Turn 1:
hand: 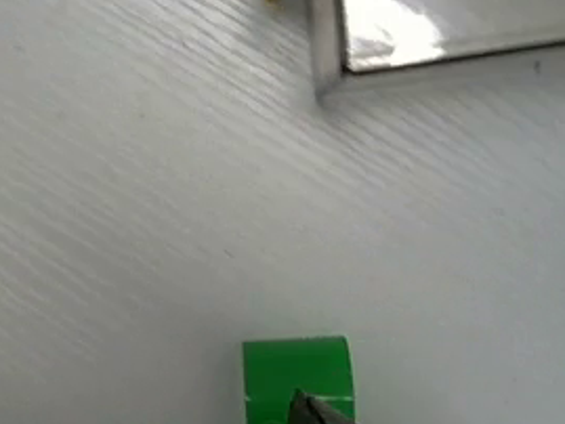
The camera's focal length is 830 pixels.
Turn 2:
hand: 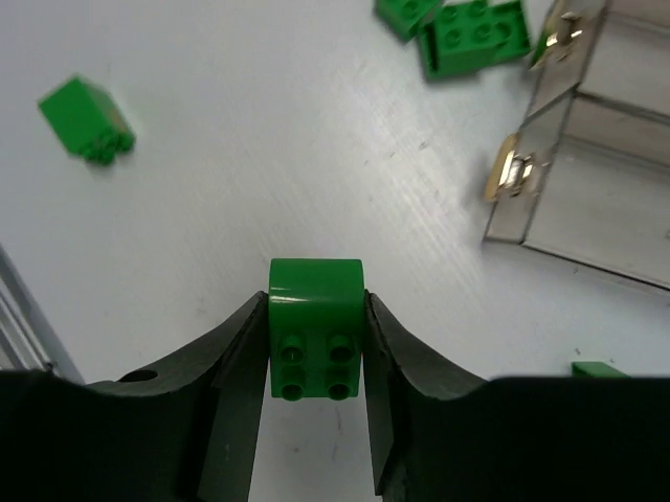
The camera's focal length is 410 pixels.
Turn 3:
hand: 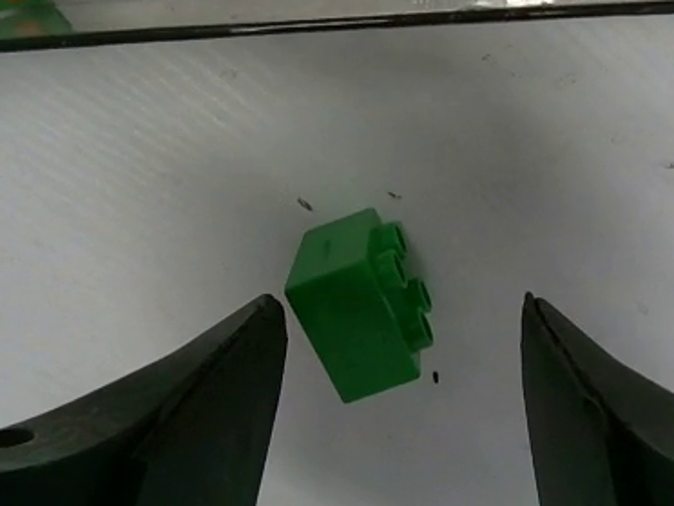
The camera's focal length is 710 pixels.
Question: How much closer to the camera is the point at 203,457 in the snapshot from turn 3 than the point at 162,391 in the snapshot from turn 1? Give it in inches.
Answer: 6.1

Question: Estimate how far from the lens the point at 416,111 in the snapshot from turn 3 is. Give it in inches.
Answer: 6.5

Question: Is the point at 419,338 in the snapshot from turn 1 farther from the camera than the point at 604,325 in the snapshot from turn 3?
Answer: Yes

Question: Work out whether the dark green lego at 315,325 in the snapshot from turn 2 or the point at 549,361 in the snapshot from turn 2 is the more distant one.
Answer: point at 549,361 in the snapshot from turn 2

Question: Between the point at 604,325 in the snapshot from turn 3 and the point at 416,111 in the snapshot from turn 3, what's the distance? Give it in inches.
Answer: 3.0

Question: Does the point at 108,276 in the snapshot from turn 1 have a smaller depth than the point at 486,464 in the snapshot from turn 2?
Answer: No

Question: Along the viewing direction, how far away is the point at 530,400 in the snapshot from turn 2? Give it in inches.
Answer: 1.3

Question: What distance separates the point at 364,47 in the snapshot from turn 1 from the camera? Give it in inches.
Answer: 10.0

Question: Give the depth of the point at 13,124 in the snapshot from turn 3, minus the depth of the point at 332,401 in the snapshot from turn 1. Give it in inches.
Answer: -2.4

